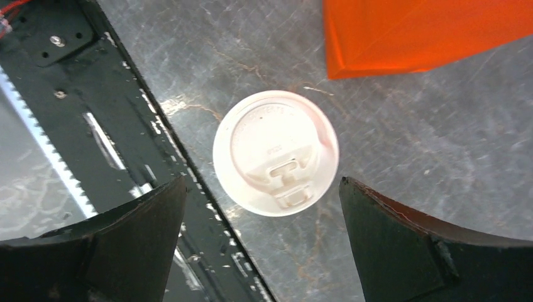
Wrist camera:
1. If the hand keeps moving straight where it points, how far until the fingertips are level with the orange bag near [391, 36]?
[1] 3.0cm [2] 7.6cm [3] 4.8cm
[2]
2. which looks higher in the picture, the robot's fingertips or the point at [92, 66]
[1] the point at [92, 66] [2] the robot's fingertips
[1]
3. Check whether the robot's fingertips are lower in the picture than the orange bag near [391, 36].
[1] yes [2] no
[1]
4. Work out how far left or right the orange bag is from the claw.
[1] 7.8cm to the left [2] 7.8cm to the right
[2]
